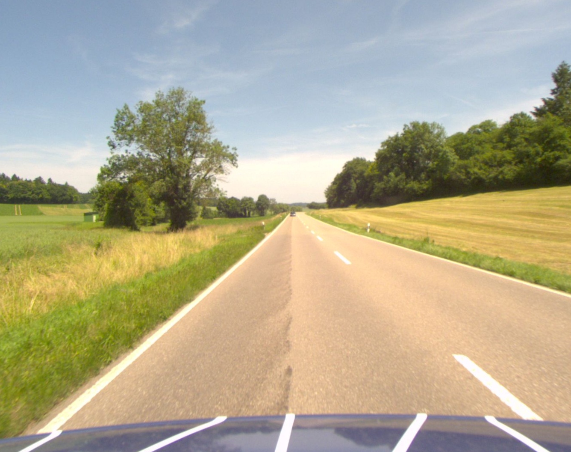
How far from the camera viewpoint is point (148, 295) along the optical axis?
7.90 meters

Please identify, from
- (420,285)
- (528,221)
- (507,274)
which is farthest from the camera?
(528,221)

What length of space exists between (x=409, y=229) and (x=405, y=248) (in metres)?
27.5

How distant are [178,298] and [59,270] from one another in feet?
33.2

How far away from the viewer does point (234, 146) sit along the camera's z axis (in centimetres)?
6078

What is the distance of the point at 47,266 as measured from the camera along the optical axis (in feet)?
51.6

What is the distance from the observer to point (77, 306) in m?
9.83

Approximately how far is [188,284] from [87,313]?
6.87 feet

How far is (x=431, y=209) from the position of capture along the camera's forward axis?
226ft

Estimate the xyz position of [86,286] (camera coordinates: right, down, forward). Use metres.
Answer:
(-5.58, 1.69, 10.99)

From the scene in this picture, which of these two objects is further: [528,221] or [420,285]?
[528,221]

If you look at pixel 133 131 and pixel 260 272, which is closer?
pixel 260 272

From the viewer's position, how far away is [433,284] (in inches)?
355

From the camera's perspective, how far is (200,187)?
57.0 meters

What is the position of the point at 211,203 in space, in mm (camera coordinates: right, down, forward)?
(-10788, -3299, 56687)

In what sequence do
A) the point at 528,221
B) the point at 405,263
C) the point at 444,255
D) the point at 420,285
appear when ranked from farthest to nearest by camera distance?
1. the point at 528,221
2. the point at 444,255
3. the point at 405,263
4. the point at 420,285

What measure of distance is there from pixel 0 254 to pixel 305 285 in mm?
15469

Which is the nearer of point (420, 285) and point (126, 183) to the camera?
point (420, 285)

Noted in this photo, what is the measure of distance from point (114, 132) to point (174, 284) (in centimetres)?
5297

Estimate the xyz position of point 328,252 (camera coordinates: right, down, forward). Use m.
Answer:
(1.87, 1.12, 16.88)

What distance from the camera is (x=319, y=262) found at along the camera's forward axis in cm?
1354

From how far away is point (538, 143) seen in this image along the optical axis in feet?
255

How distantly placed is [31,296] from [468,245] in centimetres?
2702
